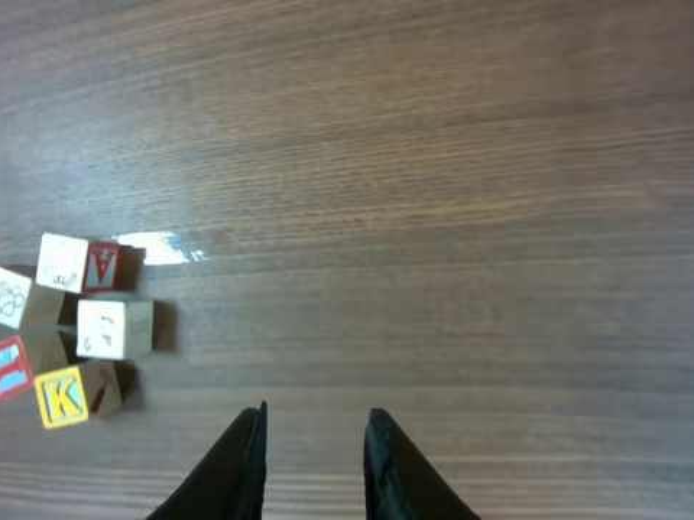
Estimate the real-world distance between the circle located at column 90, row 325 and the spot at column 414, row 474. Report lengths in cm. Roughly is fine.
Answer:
23 centimetres
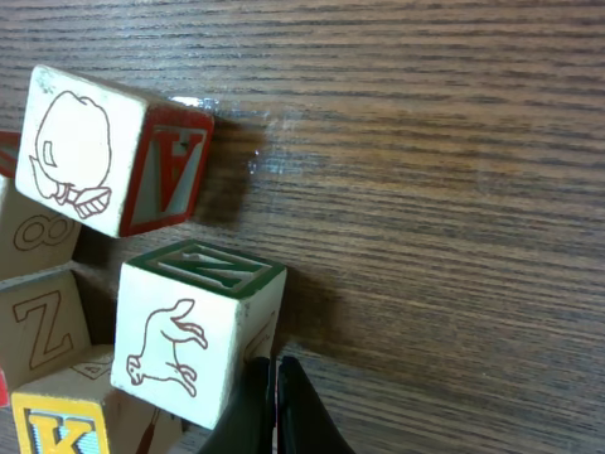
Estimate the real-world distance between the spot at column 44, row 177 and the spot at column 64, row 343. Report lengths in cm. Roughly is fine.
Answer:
6 centimetres
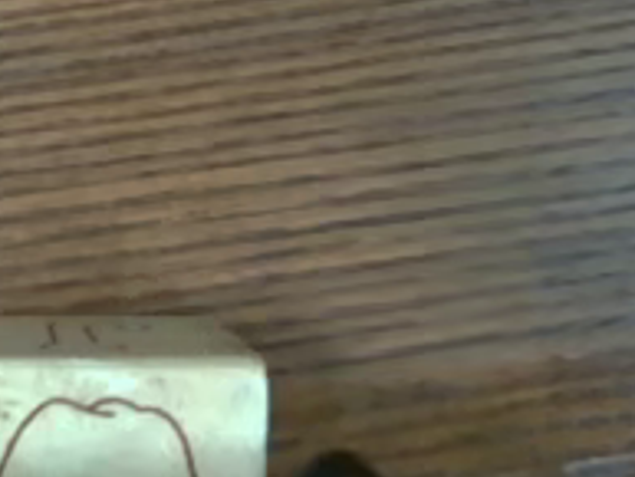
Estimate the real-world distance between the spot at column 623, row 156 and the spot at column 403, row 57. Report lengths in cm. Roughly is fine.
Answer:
3 centimetres
